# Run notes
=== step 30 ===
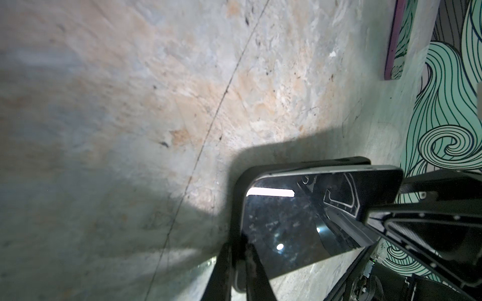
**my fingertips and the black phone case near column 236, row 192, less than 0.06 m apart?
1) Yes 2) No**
1)

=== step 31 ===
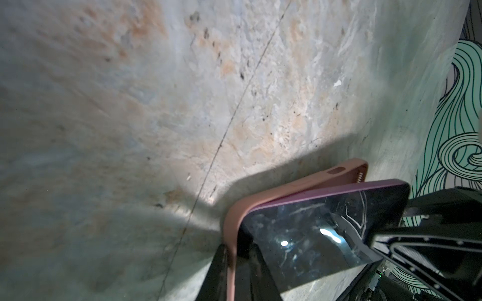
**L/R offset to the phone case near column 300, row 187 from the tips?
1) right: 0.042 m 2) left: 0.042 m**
1)

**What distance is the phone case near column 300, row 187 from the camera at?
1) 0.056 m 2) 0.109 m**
2)

